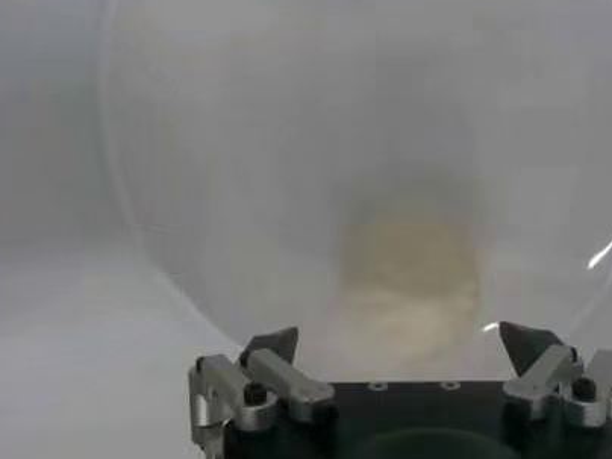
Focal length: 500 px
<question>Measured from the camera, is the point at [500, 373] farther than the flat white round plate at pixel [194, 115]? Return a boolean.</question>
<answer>true</answer>
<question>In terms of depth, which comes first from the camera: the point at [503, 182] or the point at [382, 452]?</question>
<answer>the point at [382, 452]</answer>
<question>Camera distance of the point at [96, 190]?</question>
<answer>26.7 cm</answer>
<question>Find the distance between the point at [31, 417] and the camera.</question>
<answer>27.7 cm</answer>
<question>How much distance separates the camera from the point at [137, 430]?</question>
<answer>28.4 cm</answer>
